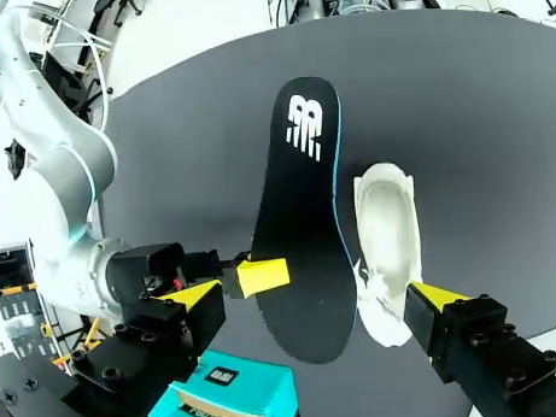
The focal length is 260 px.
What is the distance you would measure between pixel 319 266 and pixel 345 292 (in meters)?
0.031

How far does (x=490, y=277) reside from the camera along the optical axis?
0.311 m

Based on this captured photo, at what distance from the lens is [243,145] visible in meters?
0.459

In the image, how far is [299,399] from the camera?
459 mm

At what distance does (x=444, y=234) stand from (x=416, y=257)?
4.60 inches

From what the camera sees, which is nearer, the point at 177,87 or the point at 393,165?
the point at 393,165

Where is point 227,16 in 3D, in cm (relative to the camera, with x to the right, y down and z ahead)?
(-40.4, -128.8, 135.7)

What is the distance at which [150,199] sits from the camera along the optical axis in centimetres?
56.3

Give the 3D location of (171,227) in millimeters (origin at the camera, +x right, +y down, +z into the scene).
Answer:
(-240, 44, 539)

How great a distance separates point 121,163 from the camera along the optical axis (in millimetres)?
608

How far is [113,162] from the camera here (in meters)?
0.311

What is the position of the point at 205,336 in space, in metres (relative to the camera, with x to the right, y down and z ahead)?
(-0.031, 0.052, 0.093)

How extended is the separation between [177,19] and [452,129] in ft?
7.054

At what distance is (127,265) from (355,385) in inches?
18.33

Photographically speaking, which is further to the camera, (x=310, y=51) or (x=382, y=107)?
(x=310, y=51)

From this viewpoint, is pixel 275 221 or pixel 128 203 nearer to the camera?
pixel 275 221

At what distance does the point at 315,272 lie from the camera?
0.200m

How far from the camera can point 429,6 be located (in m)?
0.568

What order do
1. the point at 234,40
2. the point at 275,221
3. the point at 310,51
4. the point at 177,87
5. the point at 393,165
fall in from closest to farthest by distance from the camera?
the point at 275,221
the point at 393,165
the point at 310,51
the point at 234,40
the point at 177,87

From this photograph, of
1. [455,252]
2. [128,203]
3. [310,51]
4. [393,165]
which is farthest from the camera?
[128,203]

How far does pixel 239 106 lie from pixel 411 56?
332 mm

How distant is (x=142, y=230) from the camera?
1.905ft

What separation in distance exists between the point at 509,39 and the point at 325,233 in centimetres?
52.7
